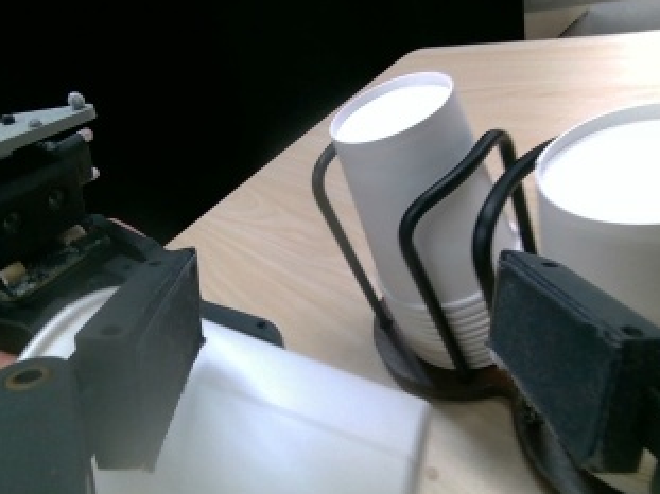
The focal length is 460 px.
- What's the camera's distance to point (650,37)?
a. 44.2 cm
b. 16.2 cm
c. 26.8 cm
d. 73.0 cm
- a
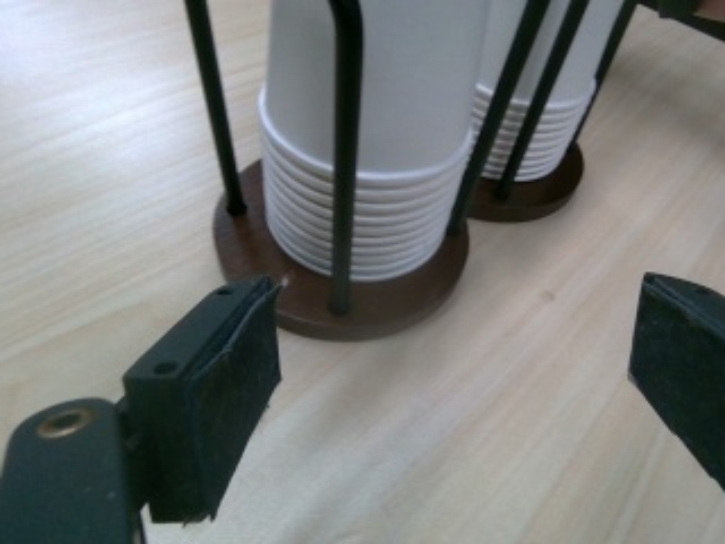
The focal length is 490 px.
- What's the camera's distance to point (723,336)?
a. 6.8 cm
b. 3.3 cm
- a
